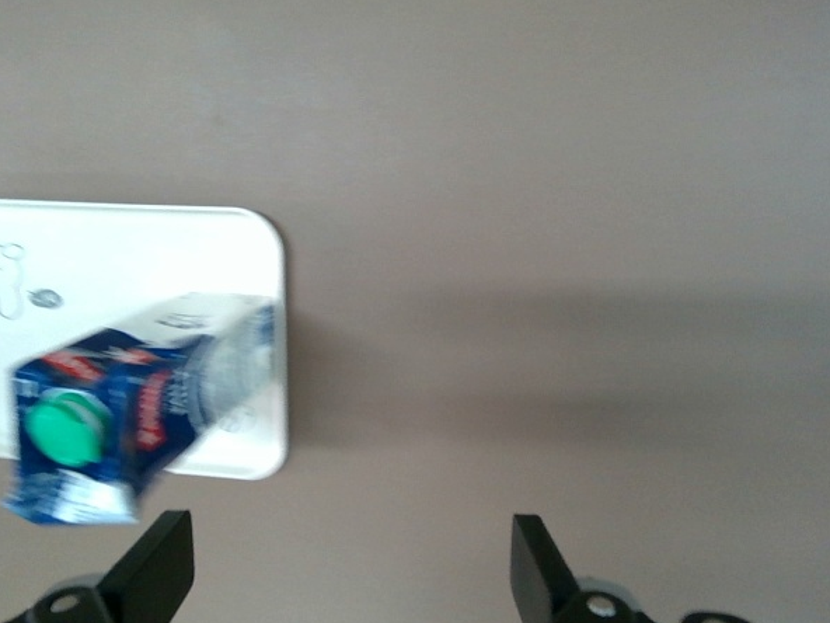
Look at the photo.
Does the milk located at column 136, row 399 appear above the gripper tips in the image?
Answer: yes
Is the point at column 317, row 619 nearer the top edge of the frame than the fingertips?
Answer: no
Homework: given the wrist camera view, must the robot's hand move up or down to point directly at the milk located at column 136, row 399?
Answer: up
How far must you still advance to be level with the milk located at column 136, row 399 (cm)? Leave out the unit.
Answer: 9.7
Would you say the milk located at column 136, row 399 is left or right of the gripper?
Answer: left
